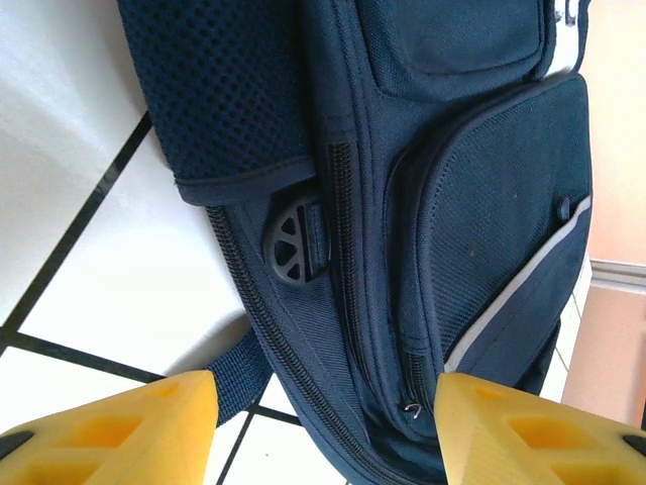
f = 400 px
> Between the spot at pixel 239,43 and the spot at pixel 110,238, what's closest to the camera?
the spot at pixel 239,43
> Find the distance between the spot at pixel 318,383 and the camera. No need to be exact.
14 centimetres
> State how much farther from the camera the spot at pixel 641,317 is than the spot at pixel 171,138. No need to be exact.
63 centimetres
> Tell me the distance from the viewpoint to the spot at pixel 23,237. No need to be exact.
11 centimetres
> the depth at the spot at pixel 295,456? No need to be exact.
20 centimetres
> Compute the norm of the vector from the spot at pixel 295,456 to the spot at pixel 171,138. No need to be exact.
16 centimetres
